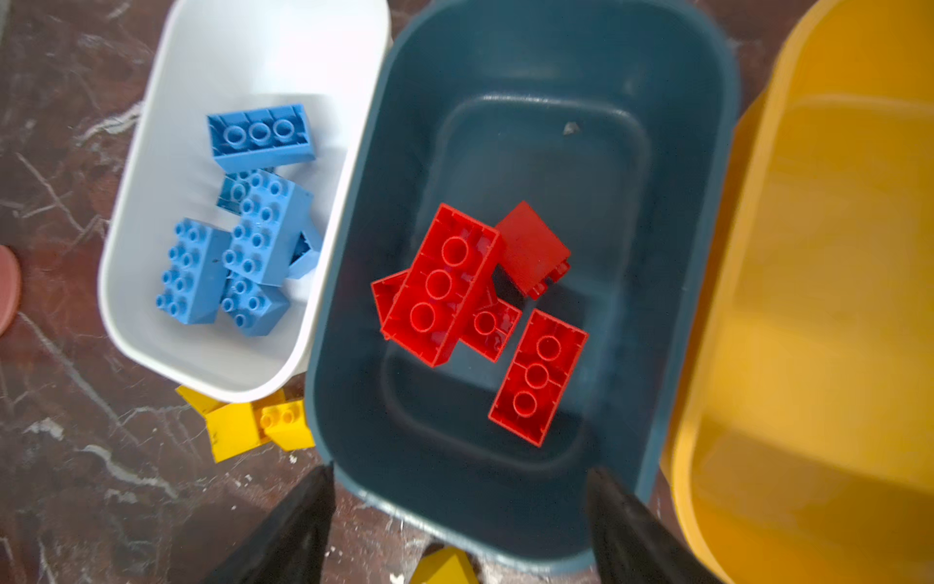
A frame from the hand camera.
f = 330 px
Question: What is the two-direction offset between the gripper axis and the dark teal tub @ (565, 106)?
Answer: Jog 6.7 centimetres to the right and 9.4 centimetres up.

Question: sideways offset the yellow lego @ (283, 424) vs gripper
Answer: My estimate is 11.3 centimetres to the left.

Question: What left-right shift would put the TCP in line with the yellow tub @ (799, 461)?
Answer: 17.6 centimetres to the right or so.

Question: How far is the yellow lego @ (283, 424) beyond where the jaws currently end, along the gripper axis?
Answer: 9.2 centimetres ahead.

